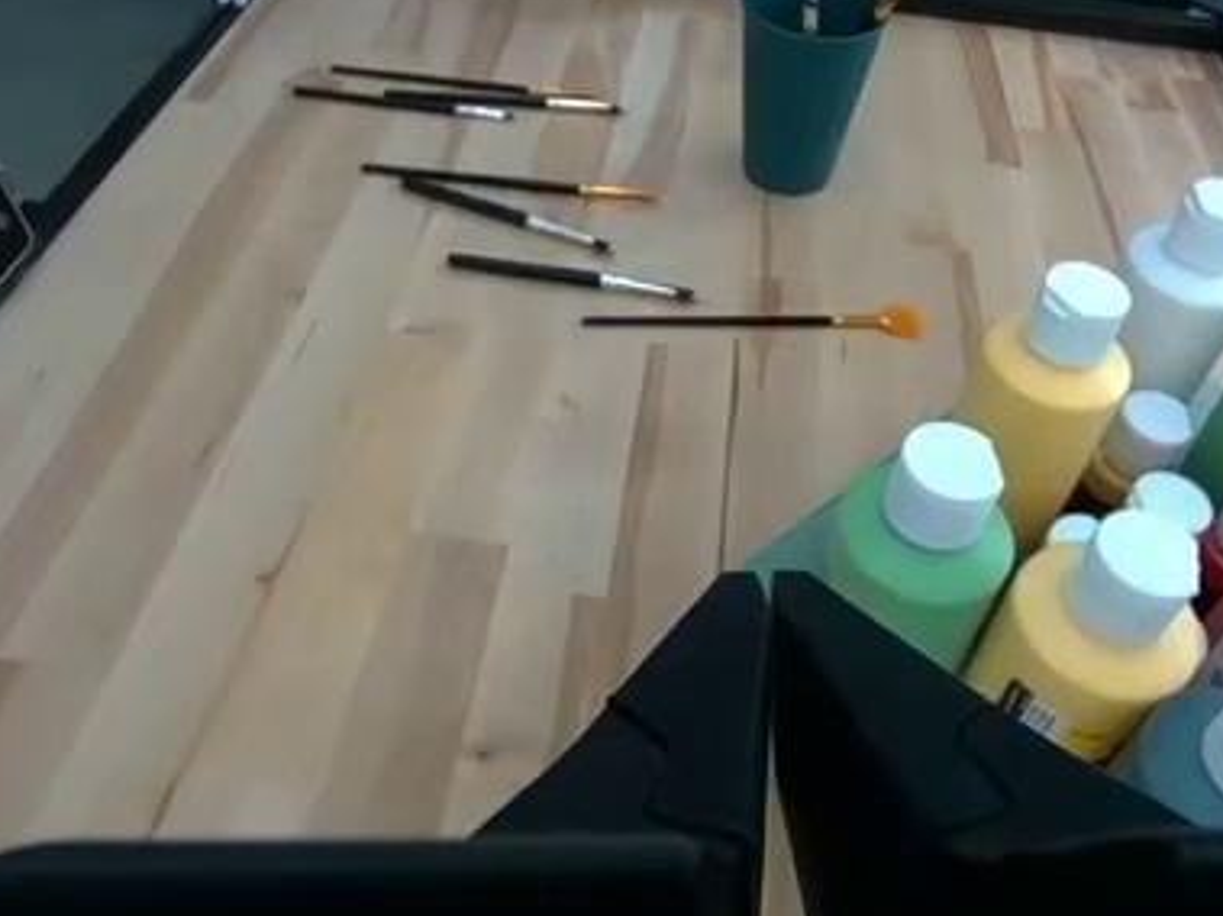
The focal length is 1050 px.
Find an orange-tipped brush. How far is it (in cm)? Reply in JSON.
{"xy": [898, 320], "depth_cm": 55.7}
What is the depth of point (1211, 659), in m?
0.318
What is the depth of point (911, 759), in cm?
6.8
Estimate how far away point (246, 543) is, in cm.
42.8
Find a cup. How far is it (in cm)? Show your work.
Location: (805, 69)
Opposite edges: (743, 83), (863, 83)
Span in pixels = 863 − 743 = 120 px
Real span ≈ 6.6 cm
Depth = focal length × real span ÷ span in pixels = 1050 × 6.6 ÷ 120 = 57.8 cm
